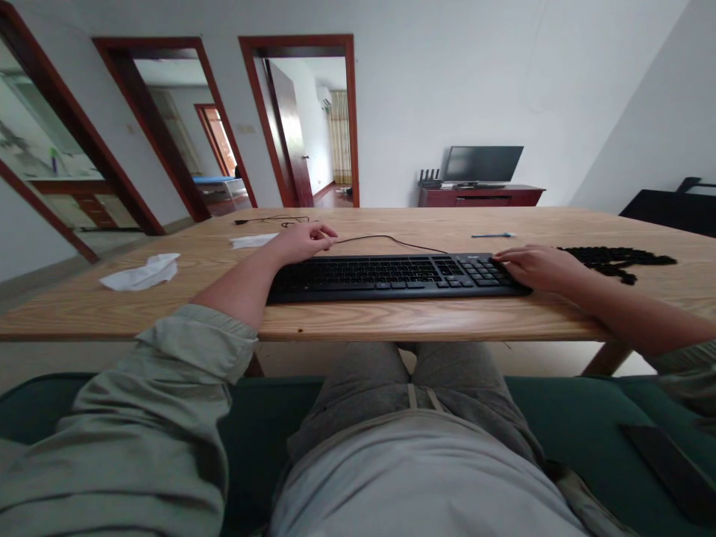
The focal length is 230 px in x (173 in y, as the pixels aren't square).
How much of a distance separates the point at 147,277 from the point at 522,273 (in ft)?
2.03

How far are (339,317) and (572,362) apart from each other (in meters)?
1.17

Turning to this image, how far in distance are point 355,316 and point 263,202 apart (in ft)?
9.70

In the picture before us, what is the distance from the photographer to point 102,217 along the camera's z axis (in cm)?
269.5

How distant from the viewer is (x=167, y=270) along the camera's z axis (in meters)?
0.44

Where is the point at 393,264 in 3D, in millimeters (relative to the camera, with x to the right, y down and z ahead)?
(65, -10, 411)

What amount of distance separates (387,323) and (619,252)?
55.3 cm

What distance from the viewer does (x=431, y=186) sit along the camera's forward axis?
227.5cm

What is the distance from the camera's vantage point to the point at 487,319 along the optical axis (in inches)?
11.59

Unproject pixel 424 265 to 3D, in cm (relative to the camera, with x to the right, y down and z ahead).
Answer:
(12.0, -0.8, 40.7)

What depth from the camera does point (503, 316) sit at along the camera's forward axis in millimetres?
298

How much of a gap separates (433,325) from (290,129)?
315.6 centimetres

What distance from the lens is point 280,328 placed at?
11.81 inches

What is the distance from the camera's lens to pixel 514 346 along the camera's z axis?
104.4 centimetres

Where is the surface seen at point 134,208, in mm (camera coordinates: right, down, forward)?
(-2148, -758, 2307)

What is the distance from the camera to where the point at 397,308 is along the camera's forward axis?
0.32 m

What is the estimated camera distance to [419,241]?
1.782 ft

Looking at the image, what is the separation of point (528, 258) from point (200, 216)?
3.76 meters
